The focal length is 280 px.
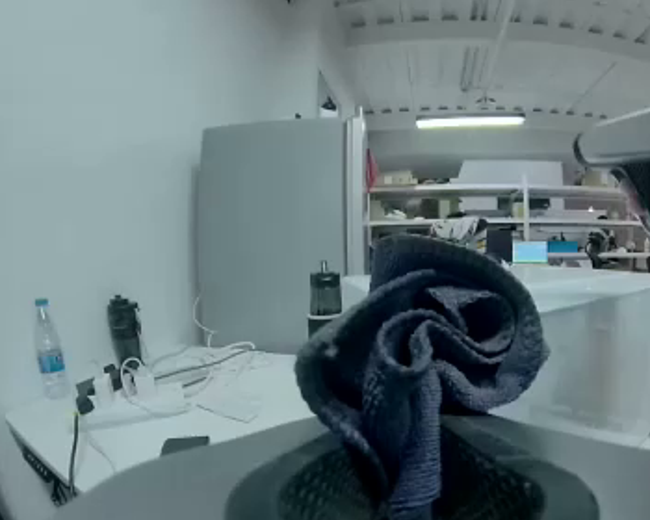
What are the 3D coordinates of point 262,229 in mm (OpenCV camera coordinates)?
(-197, -97, 909)

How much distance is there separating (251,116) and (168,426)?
134.8 cm

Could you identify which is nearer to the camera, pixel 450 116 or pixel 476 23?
pixel 476 23

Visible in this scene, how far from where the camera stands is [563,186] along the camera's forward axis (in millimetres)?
2528

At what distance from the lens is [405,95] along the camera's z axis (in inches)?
117.67

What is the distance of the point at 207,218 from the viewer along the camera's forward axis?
0.95m

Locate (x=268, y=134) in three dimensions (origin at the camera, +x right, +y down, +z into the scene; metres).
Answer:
(-0.195, -0.405, 0.901)

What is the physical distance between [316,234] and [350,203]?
0.462ft

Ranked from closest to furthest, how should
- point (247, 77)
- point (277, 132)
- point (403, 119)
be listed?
1. point (277, 132)
2. point (247, 77)
3. point (403, 119)

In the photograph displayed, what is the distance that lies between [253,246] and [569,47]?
2688 millimetres

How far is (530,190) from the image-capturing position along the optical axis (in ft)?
9.07

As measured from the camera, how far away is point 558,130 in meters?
2.79

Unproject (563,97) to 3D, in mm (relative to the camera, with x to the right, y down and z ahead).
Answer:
(2622, -1992, 2240)

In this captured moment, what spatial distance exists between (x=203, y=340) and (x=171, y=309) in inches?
7.44

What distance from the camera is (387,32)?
1.88 m

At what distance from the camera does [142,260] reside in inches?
33.40

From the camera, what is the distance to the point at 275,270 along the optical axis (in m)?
0.90

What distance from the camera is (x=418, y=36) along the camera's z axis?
5.879ft

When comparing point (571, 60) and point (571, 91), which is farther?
point (571, 91)

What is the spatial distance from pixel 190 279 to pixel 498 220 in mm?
3185

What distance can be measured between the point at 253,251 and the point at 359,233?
342 millimetres

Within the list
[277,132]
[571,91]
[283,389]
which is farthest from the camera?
[571,91]

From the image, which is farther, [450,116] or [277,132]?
[450,116]
